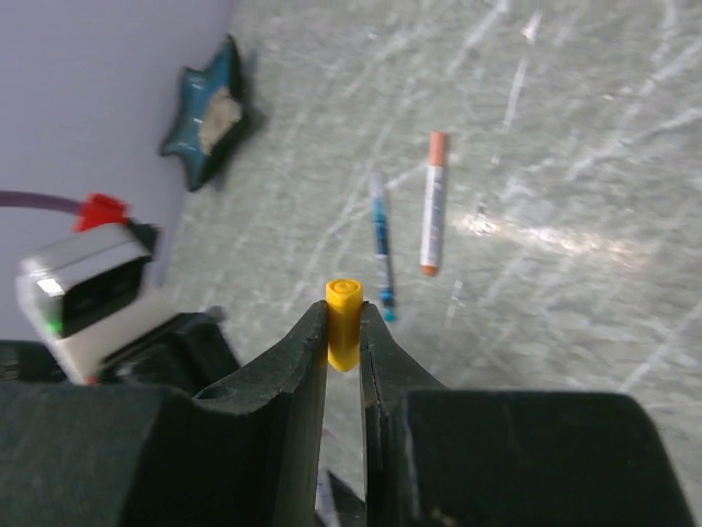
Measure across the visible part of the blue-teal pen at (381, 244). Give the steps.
Real size ~ 14.3 cm
Opposite edges: (375, 172), (388, 321)
Size in pixels = sqrt((388 - 375)**2 + (321 - 172)**2) = 150 px
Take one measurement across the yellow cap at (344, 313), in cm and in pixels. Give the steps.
Real size ~ 3.2 cm
Opposite edges: (344, 279), (344, 371)
Size in pixels = 371 - 279 = 92 px
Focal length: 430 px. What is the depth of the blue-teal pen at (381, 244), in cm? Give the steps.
Depth = focal length * real size / size in pixels = 430 * 14.3 / 150 = 41.0 cm
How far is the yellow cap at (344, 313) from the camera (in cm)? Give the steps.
Depth = focal length * real size / size in pixels = 430 * 3.2 / 92 = 15.0 cm
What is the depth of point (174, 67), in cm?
66.2
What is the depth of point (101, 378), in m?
0.193
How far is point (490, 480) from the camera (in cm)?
3.1
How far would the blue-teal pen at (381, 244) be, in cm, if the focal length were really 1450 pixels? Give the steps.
Depth = focal length * real size / size in pixels = 1450 * 14.3 / 150 = 138.2 cm
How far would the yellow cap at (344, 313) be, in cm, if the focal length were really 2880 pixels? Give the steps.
Depth = focal length * real size / size in pixels = 2880 * 3.2 / 92 = 100.2 cm
